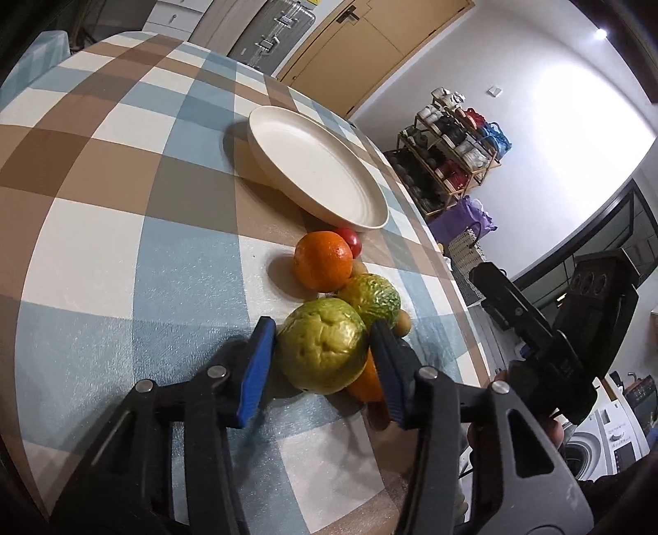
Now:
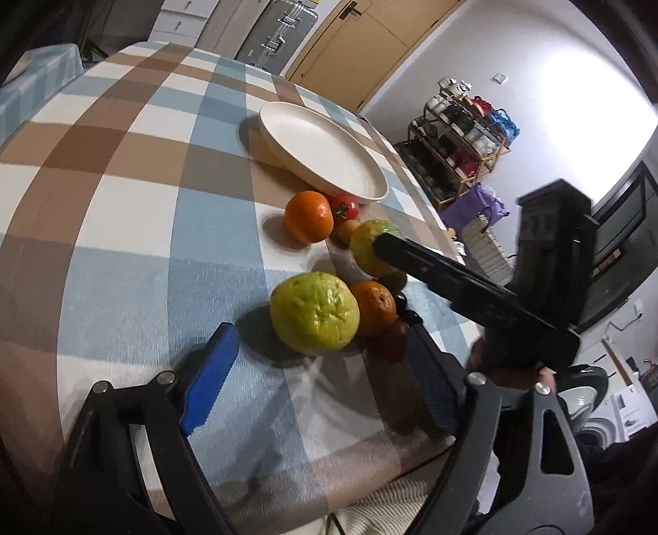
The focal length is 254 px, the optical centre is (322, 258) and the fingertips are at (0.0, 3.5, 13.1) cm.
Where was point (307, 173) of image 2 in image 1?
[300, 195]
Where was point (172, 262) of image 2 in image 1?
[136, 325]
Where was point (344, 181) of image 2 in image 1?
[341, 205]
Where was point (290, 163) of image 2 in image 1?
[280, 182]
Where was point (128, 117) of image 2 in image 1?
[95, 119]
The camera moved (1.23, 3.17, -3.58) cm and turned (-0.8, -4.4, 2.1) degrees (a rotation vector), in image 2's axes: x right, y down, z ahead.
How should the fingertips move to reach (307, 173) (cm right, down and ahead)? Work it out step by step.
Same point in image 1: (300, 195)
Lens distortion: too large to triangulate
Depth ≈ 24.2 cm
Right of the camera ≈ -1.5 cm
Down from the camera ≈ -8.4 cm
From the fingertips = (right, down, depth) − fingertips = (-1.5, -8.4, 24.2) − (0.0, 3.5, 13.1) = (-1.5, -11.9, 11.1) cm
Between the fingers? no
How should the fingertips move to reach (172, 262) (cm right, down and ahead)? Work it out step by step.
Same point in image 1: (136, 325)
Lens distortion: too large to triangulate
Depth ≈ 13.7 cm
Right of the camera ≈ -9.3 cm
Down from the camera ≈ 0.3 cm
From the fingertips = (right, down, depth) − fingertips = (-9.3, 0.3, 13.7) − (0.0, 3.5, 13.1) = (-9.3, -3.2, 0.6) cm
Between the fingers? no
